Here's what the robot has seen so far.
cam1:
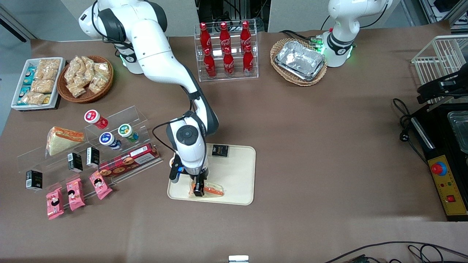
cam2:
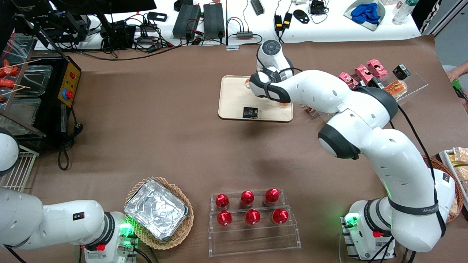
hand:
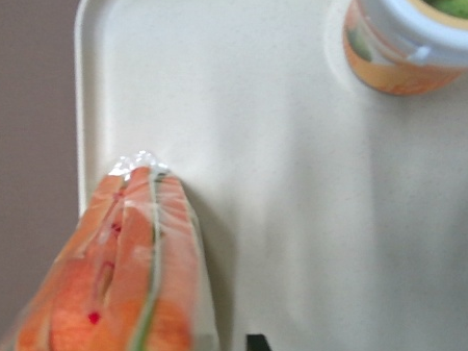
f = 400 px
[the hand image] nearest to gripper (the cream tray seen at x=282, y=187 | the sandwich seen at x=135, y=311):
The sandwich.
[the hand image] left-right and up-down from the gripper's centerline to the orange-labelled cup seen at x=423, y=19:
Right by 6.3 centimeters and up by 10.3 centimeters.
